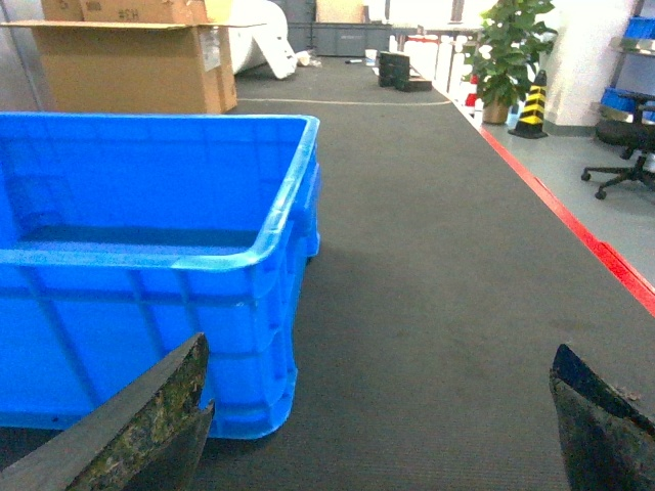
quick check: pixel column 265, row 42 or pixel column 48, row 451 closer to cam? Reply in plain English. Answer: Looking at pixel column 265, row 42 and pixel column 48, row 451, the camera sits closer to pixel column 48, row 451.
Tell me the depth offset from pixel column 53, row 58 to pixel column 400, row 71. Use cm. Reply in plain English. Answer: The depth of pixel column 400, row 71 minus the depth of pixel column 53, row 58 comes out to 65.9 cm.
Camera distance of pixel column 406, row 146? Use cm. Reply in plain English. Answer: From the lens, pixel column 406, row 146 is about 101.4 cm away.
Check: pixel column 315, row 316 nearer than 20 cm to camera? Answer: No.
What's the depth to pixel column 565, row 286? Use cm. Reply in plain English. Answer: The camera is separated from pixel column 565, row 286 by 50.3 cm.
Distance of pixel column 265, row 42 relative to pixel column 48, row 451? Use cm. Reply in plain English. Answer: A string stretched from pixel column 48, row 451 to pixel column 265, row 42 would measure 207.1 cm.
